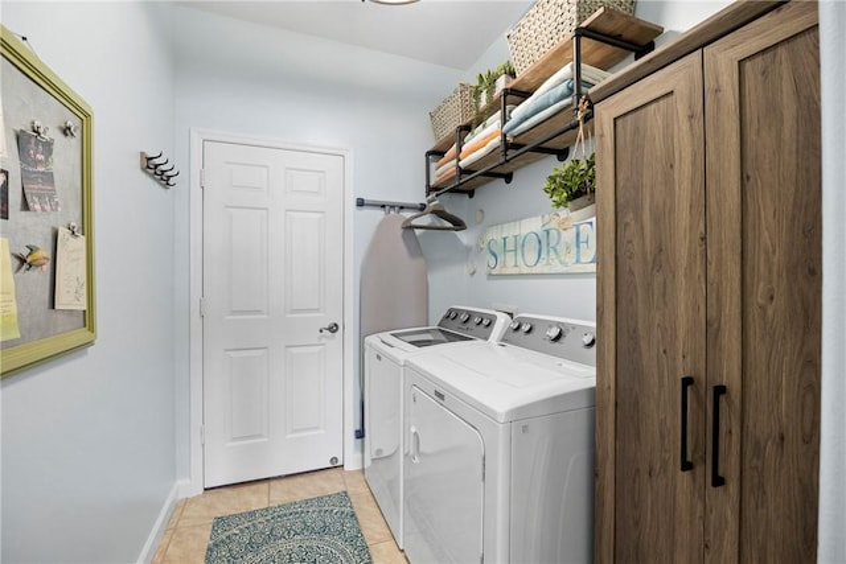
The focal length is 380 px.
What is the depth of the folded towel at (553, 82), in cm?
143.1
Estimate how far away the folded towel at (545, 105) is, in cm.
152.6
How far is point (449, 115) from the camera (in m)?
2.408
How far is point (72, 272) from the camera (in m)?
1.064
